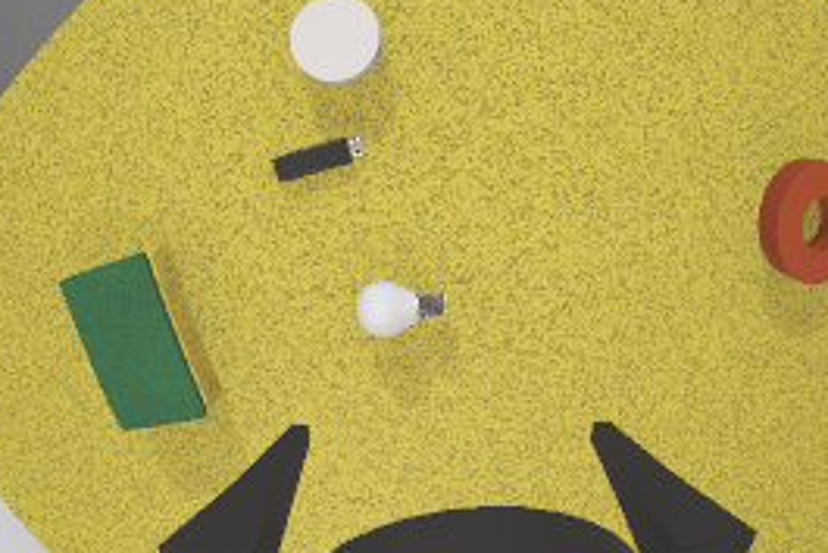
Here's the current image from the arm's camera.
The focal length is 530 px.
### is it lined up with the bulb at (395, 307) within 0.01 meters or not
no

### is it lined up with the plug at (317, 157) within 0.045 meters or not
no

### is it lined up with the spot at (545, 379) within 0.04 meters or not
no

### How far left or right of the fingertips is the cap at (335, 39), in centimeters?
left 4.9

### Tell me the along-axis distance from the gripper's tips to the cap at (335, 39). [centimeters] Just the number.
10.9

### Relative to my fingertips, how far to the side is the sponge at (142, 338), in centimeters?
left 15.2

